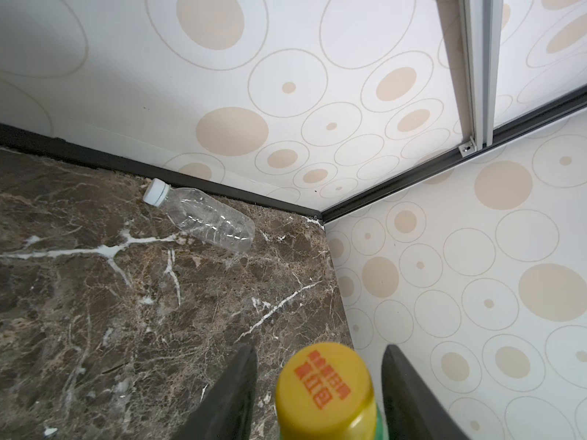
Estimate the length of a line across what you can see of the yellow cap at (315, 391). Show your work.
Physical size: about 2.8 cm
Edges: (276, 391), (372, 391)
Size in pixels = 372 - 276 = 96 px
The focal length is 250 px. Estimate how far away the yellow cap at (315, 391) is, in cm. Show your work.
Depth = focal length * physical size / size in pixels = 250 * 2.8 / 96 = 7.3 cm
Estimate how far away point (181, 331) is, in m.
0.309
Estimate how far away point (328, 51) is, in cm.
28.6
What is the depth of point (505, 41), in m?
0.326
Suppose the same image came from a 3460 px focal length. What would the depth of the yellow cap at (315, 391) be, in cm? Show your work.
Depth = focal length * physical size / size in pixels = 3460 * 2.8 / 96 = 100.9 cm
